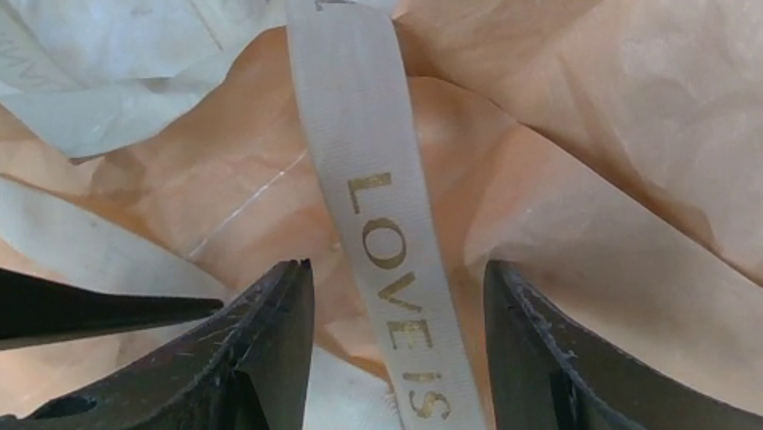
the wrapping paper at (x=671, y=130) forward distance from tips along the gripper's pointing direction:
1.1cm
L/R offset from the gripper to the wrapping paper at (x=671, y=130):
5.4cm to the right
